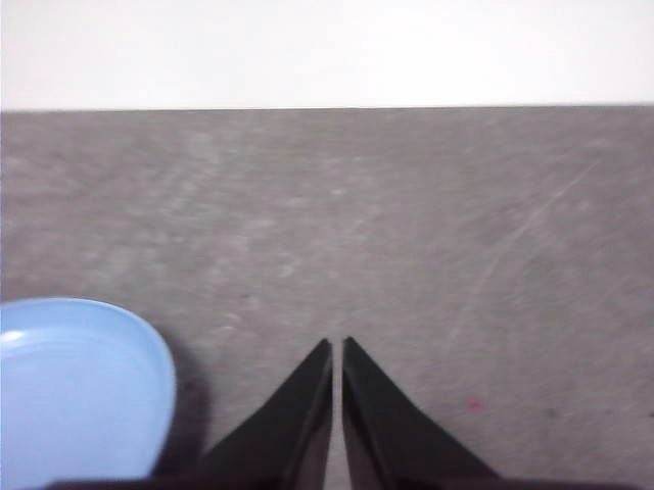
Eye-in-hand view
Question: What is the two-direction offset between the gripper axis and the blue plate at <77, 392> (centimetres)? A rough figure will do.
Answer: left 15; down 10

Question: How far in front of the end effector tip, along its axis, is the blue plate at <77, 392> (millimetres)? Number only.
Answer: 110

